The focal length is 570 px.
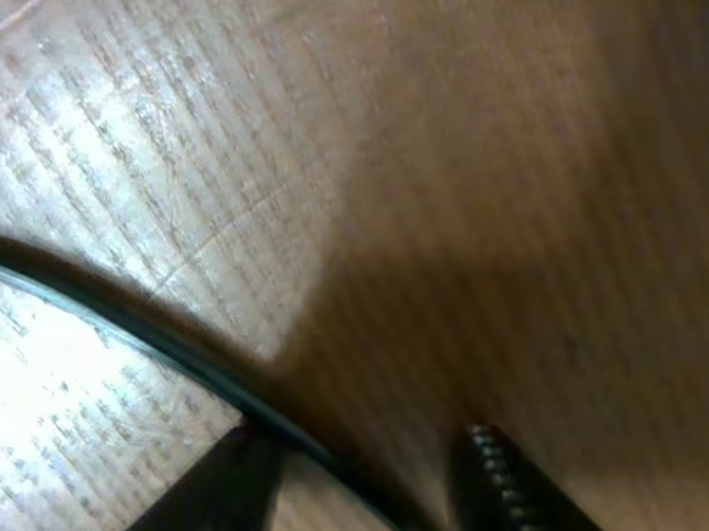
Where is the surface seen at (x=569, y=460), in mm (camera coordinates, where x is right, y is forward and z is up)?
(36, 96, -33)

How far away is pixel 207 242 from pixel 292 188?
0.015 meters

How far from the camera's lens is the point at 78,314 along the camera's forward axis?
8.8cm

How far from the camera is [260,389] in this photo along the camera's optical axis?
92mm

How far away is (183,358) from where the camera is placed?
90 mm

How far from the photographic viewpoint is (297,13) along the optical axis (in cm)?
7.2

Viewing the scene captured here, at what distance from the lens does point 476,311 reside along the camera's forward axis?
0.284 feet

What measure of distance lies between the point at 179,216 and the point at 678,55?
71 mm

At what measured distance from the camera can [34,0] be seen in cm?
7.2

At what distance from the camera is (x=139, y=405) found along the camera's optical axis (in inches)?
3.69

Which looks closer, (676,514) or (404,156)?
(404,156)

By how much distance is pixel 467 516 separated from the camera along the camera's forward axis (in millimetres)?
93

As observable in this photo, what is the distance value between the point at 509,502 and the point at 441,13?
0.202ft

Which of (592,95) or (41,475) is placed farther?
(41,475)

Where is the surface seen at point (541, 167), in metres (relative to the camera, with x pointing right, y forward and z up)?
(0.026, 0.078, 0.014)

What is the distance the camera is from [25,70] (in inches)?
2.97

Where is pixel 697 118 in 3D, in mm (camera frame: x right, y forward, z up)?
(47, 76, 20)

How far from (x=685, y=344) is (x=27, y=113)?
0.335 feet

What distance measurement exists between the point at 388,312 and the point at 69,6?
2.36 inches

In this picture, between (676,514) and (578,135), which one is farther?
(676,514)
